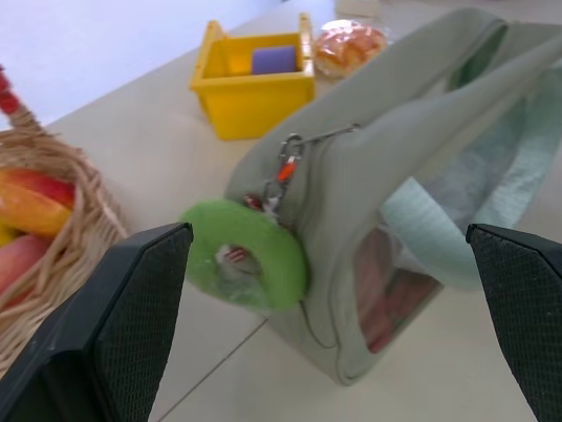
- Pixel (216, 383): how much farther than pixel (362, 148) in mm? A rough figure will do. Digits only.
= 99
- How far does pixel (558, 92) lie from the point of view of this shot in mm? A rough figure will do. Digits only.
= 254
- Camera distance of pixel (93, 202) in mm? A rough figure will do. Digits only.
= 285
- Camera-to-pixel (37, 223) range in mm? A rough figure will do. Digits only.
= 310
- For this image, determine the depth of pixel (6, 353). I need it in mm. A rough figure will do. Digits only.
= 237
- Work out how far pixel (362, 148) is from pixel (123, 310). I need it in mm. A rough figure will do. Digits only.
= 142
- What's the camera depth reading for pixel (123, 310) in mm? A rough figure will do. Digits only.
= 67
